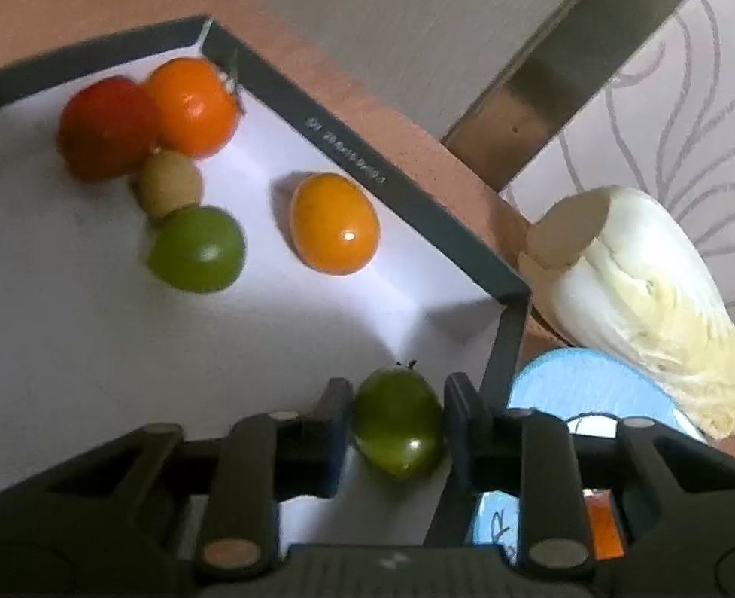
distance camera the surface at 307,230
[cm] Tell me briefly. The surface at 307,230 sits 19.6 cm from the camera.
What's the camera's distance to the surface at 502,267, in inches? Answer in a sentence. From the viewpoint of this photo, the surface at 502,267 is 8.3 in away.
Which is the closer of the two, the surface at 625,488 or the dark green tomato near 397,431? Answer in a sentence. Out of the surface at 625,488 and the dark green tomato near 397,431, closest to the camera is the surface at 625,488.
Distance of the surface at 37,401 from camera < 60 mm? no
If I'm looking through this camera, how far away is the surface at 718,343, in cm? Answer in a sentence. In camera coordinates, the surface at 718,343 has a depth of 26.0 cm.
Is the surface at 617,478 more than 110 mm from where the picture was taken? no
